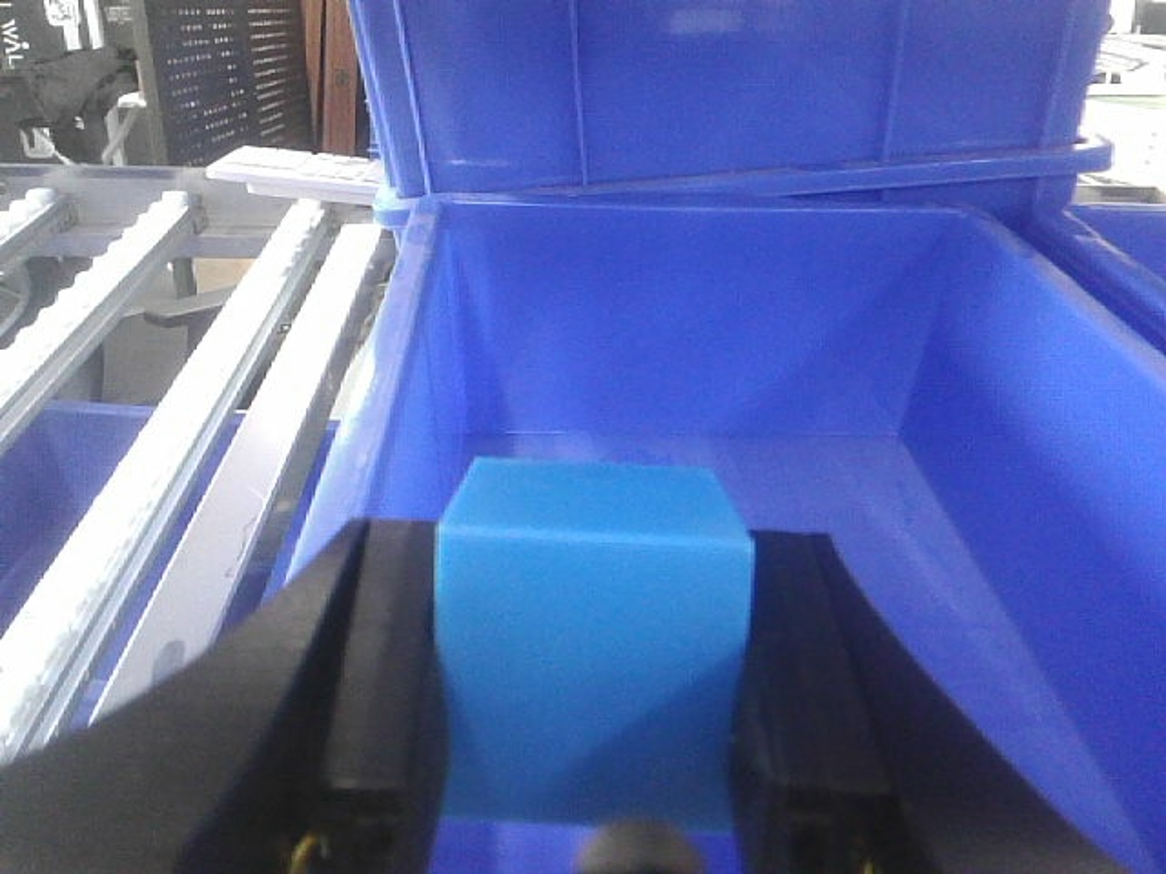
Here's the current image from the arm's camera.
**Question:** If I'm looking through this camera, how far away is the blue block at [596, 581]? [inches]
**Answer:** 3.8 in.

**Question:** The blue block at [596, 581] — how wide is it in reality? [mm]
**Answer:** 33 mm.

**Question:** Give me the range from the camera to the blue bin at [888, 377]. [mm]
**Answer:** 604 mm.

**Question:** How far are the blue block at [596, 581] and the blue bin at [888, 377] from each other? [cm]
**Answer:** 55.3 cm.

